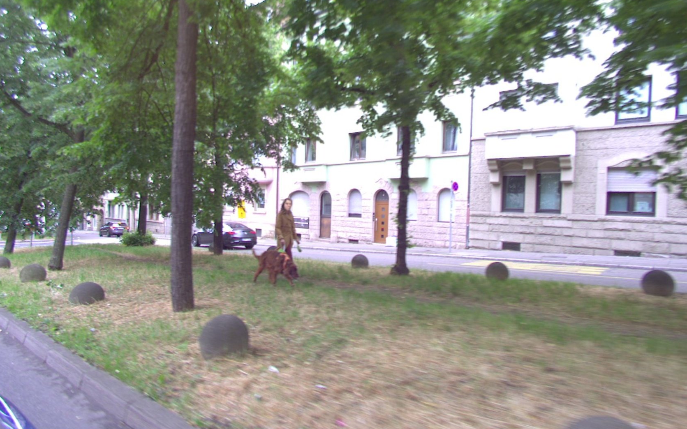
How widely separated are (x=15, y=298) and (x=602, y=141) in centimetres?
1778

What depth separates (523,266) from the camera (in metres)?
13.2

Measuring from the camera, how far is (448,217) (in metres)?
19.5

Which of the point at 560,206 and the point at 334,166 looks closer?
the point at 560,206

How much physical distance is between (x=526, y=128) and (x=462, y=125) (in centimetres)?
775

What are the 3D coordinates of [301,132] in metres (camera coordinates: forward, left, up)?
(11.85, 1.21, 2.31)

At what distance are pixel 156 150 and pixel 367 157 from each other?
15.9m

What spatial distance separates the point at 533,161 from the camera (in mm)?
16481

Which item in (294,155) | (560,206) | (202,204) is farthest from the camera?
(560,206)

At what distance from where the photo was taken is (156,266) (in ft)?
38.9

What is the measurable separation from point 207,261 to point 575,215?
532 inches

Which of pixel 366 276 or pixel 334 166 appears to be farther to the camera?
pixel 334 166

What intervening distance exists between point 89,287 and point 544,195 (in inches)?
641

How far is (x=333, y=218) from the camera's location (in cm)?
2454

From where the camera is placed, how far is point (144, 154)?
7115 mm

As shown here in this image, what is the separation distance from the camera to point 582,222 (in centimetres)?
1572

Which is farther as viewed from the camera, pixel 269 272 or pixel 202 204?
pixel 269 272

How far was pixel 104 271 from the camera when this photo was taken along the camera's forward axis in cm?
1012

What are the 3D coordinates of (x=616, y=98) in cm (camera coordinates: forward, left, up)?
(715, -472, 196)

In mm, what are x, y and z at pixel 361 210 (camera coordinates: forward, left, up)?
(23299, -996, 220)

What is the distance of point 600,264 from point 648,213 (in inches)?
130

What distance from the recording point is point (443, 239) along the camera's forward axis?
19.4 meters

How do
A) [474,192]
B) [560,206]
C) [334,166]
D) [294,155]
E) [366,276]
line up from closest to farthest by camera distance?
1. [366,276]
2. [294,155]
3. [560,206]
4. [474,192]
5. [334,166]
